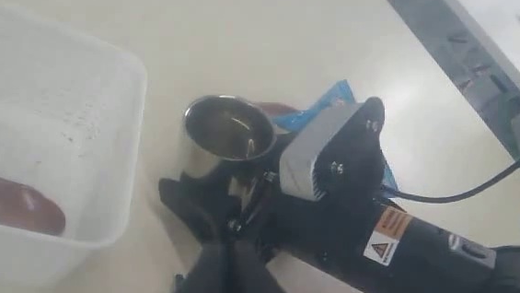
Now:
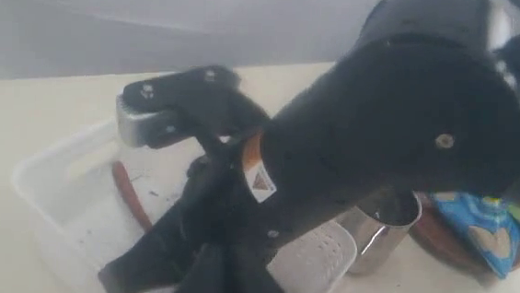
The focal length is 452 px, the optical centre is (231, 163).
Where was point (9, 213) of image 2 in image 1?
out of view
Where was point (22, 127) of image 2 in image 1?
out of view
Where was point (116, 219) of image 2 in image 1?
out of view
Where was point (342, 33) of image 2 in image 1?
out of view
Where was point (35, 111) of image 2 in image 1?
out of view
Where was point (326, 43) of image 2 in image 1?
out of view
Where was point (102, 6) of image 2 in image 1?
out of view
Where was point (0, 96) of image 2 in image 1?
out of view
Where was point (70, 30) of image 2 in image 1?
out of view
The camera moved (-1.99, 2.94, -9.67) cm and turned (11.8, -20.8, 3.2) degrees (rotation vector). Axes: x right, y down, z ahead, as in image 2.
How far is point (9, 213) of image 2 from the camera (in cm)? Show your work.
In image 1: out of view, so can't triangulate
Depth by eye ≈ 42.0 cm
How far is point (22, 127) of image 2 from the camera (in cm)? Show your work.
In image 1: out of view, so can't triangulate
Depth by eye ≈ 50.2 cm
